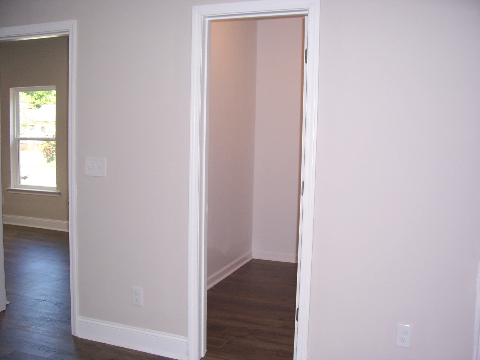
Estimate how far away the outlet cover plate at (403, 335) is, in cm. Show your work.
Edges: (404, 324), (402, 346)
True size ≈ 11.5 cm
Apparent size = √((404 − 402)² + (346 − 324)²) = 22 px
Focal length ≈ 470 px
Depth = focal length × true size ÷ apparent size = 470 × 11.5 ÷ 22 = 245.7 cm
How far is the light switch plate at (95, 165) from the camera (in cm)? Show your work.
Edges: (84, 167), (106, 167)
True size ≈ 13.9 cm
Apparent size = 106 − 84 = 22 px
Depth = focal length × true size ÷ apparent size = 470 × 13.9 ÷ 22 = 297.0 cm
